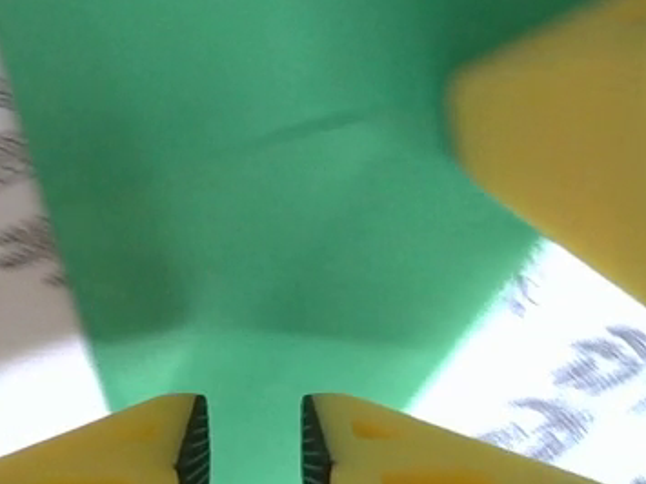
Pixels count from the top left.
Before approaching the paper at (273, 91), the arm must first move 3 mm to the right and 34 mm up.
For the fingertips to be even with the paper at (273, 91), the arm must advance 34 mm.
